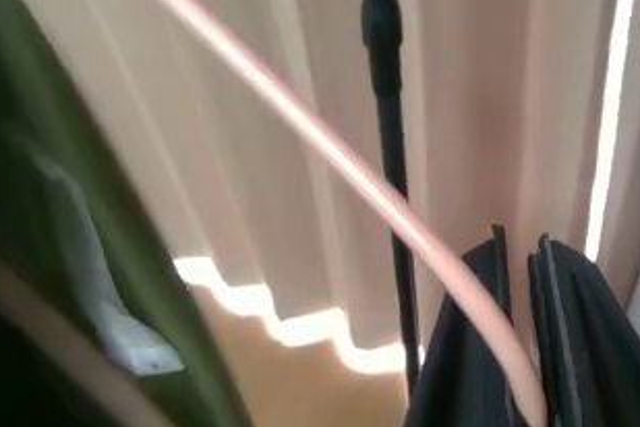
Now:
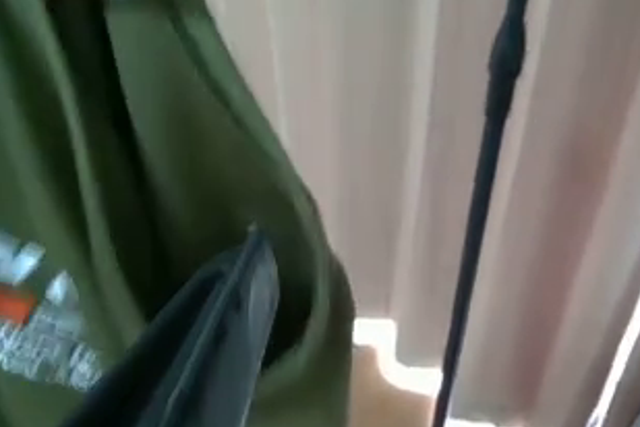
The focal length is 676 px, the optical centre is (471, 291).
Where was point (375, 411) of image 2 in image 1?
[351, 405]
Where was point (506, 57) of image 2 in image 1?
[379, 27]
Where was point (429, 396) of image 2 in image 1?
[399, 372]
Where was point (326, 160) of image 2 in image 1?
[219, 170]
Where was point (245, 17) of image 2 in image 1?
[78, 37]
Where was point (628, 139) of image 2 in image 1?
[536, 73]
